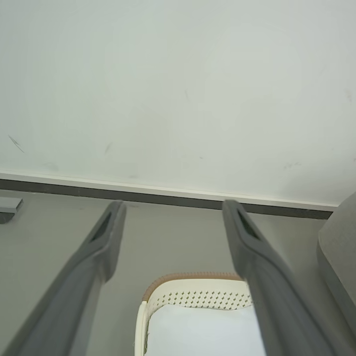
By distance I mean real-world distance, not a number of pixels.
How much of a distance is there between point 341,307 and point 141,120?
0.691m

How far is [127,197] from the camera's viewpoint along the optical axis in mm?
815

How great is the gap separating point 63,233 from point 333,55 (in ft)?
2.766

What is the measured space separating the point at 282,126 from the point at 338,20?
0.866ft

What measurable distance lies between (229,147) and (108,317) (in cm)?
54.9

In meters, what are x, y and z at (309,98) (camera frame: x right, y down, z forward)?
(0.349, -0.211, 0.656)

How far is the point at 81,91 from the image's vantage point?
2.039 ft

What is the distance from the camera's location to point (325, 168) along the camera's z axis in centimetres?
79.1

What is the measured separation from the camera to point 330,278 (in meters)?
0.601

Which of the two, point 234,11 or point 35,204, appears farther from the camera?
point 35,204

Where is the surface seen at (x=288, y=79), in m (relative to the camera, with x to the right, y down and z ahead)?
(0.280, -0.250, 0.627)

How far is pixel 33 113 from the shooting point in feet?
2.121

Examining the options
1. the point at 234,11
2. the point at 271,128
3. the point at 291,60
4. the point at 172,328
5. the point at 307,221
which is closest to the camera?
the point at 172,328

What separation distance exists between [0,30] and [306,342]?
0.751 m

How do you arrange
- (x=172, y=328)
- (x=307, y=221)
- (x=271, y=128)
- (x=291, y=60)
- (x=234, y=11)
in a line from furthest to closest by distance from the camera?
(x=307, y=221)
(x=271, y=128)
(x=291, y=60)
(x=234, y=11)
(x=172, y=328)

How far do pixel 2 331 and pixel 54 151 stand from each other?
472 millimetres

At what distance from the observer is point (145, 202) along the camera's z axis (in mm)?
832

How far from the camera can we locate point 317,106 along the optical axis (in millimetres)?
670

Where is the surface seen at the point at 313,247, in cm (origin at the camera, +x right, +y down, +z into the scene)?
(43.9, 22.6, 78.1)

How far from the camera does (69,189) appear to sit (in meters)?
0.786

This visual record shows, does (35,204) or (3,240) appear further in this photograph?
(35,204)

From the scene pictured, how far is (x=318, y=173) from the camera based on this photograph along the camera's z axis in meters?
0.799

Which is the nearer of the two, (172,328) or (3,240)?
(172,328)
